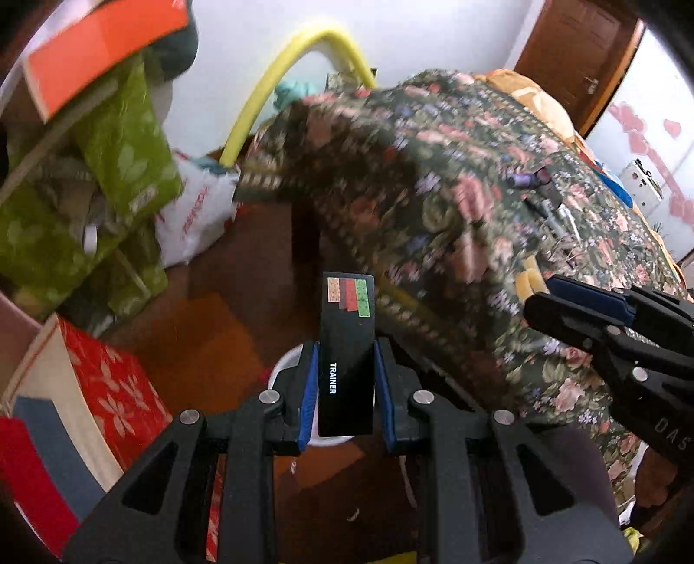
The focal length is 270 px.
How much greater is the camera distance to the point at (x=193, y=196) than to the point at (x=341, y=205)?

The point at (x=193, y=196) is 0.227 m farther back.

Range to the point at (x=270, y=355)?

Estimated at 0.629 m.

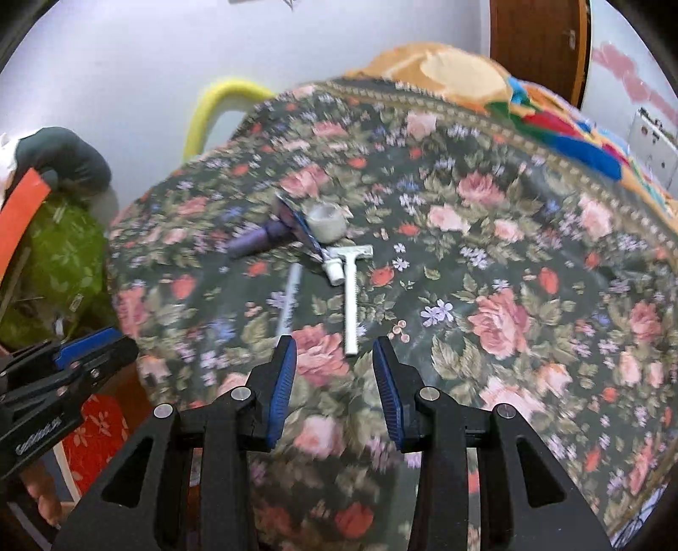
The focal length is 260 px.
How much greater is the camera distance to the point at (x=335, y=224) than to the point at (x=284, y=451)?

The point at (x=335, y=224) is 0.089 m farther back.

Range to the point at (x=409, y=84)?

Estimated at 0.371 m.

